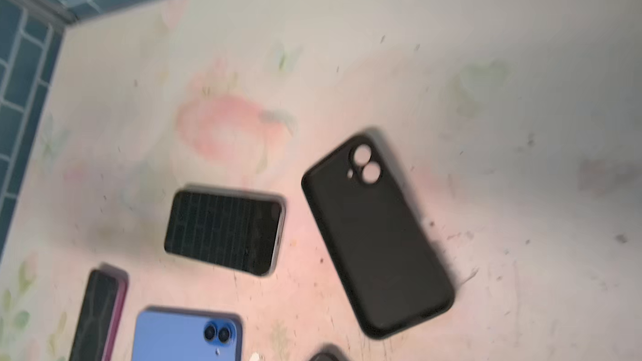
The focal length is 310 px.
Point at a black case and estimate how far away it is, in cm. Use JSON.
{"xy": [398, 286], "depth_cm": 23.5}
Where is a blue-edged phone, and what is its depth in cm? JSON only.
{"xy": [186, 343], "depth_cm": 31.7}
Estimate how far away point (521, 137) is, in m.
0.221
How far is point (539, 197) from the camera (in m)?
0.210
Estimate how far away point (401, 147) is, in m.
0.258
